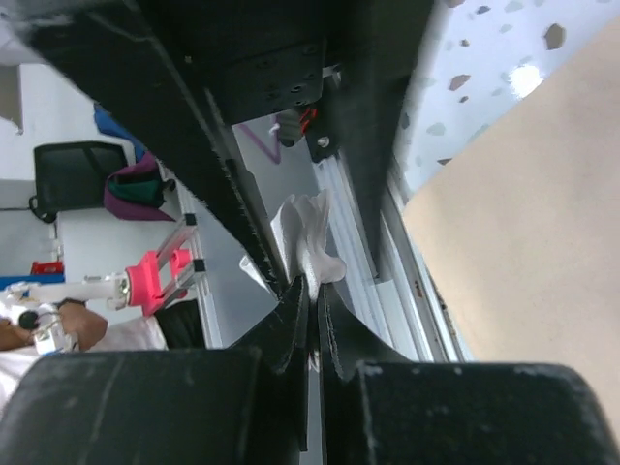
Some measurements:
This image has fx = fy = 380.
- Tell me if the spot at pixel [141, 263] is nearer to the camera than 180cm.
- yes
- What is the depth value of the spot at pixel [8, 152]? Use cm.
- roughly 208.1cm
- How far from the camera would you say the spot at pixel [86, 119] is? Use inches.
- roughly 89.9in
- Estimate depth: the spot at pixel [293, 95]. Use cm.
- roughly 14.5cm
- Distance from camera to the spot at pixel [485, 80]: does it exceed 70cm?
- no
